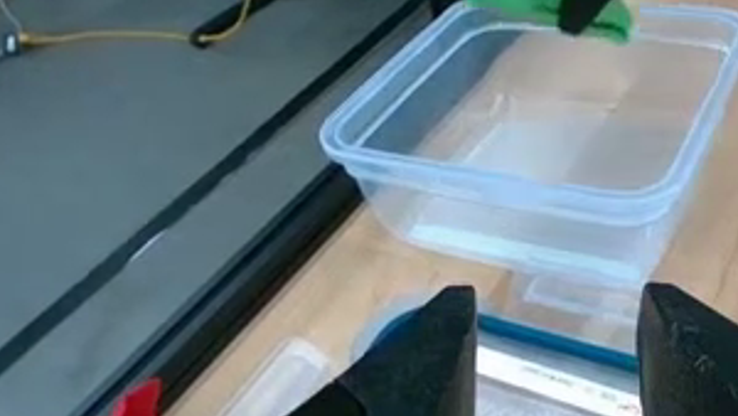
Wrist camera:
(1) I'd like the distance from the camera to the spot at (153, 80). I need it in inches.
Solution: Estimated at 104.4 inches.
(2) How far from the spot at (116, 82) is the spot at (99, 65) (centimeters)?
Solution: Somewhere around 19.3 centimeters.
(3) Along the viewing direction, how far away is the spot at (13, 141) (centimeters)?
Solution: Approximately 252.7 centimeters.
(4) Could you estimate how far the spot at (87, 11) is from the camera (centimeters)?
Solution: It's 331.6 centimeters away.
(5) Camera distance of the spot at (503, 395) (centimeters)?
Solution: Looks like 29.8 centimeters.
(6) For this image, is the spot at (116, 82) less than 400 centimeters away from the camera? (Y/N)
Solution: Y
